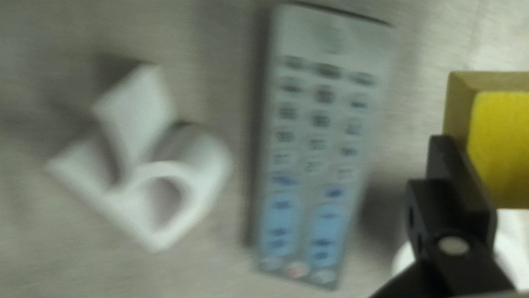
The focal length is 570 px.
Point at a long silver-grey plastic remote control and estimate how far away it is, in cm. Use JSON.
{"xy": [332, 48], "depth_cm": 22.5}
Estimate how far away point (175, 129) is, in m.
0.28
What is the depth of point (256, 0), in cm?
24.9
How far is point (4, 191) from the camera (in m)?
0.33
